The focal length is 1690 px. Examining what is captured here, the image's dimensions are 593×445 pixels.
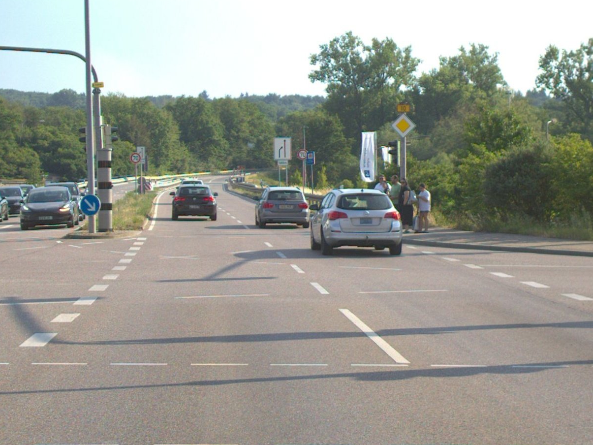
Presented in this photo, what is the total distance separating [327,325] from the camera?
18965 millimetres

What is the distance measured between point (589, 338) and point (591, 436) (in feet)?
23.4

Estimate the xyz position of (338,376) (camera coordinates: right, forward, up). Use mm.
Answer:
(342, 13902, -1257)

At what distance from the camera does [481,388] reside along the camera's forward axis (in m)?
13.2

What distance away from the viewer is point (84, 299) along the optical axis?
76.0ft

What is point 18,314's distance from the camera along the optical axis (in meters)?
20.1

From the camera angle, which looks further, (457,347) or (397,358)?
(457,347)

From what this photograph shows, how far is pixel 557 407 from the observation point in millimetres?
12100

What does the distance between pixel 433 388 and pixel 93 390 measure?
2.65m

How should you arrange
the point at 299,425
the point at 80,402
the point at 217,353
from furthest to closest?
the point at 217,353 > the point at 80,402 > the point at 299,425

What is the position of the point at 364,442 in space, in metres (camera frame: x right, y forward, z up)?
(0.41, 10.31, -1.33)

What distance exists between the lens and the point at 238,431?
10752mm

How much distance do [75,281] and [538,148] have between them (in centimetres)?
2281

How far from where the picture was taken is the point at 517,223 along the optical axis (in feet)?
150

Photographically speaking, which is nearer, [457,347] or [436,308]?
[457,347]

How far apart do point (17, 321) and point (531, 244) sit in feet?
74.7

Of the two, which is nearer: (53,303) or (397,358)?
(397,358)

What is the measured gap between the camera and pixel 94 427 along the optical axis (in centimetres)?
1088

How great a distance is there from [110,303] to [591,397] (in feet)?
34.5

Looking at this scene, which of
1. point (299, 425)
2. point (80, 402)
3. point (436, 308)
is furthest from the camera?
point (436, 308)

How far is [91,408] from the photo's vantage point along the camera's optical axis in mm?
11796

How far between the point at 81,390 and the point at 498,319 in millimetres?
8024

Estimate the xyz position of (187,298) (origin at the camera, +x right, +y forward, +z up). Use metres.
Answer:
(-1.51, 23.41, -1.04)
